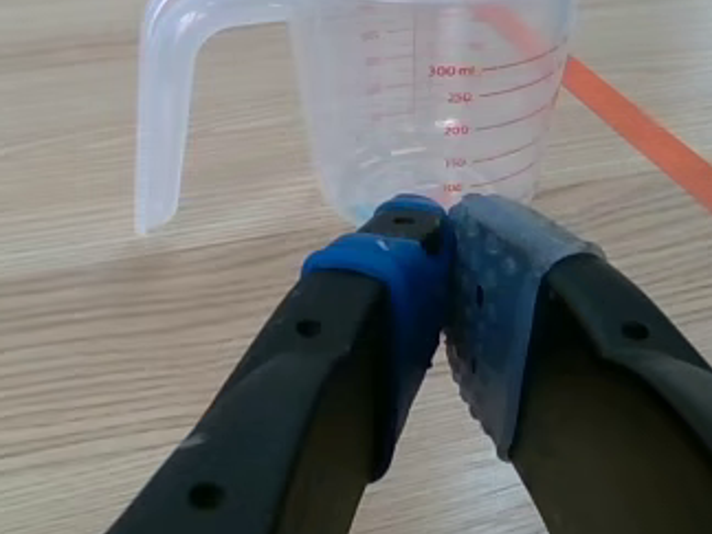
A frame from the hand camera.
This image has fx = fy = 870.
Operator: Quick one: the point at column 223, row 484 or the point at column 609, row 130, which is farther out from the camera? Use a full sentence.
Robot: Ranking the point at column 609, row 130 and the point at column 223, row 484 by depth, the farther comes out as the point at column 609, row 130.
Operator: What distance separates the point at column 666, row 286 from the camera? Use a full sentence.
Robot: The camera's distance to the point at column 666, row 286 comes out to 0.262 meters.
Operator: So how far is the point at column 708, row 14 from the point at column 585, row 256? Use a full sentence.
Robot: The distance of the point at column 708, row 14 from the point at column 585, row 256 is about 0.390 meters.
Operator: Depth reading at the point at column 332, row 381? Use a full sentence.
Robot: The z-distance from the camera to the point at column 332, row 381 is 0.092 meters.
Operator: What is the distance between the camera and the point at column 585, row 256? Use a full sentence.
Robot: From the lens, the point at column 585, row 256 is about 0.114 meters away.
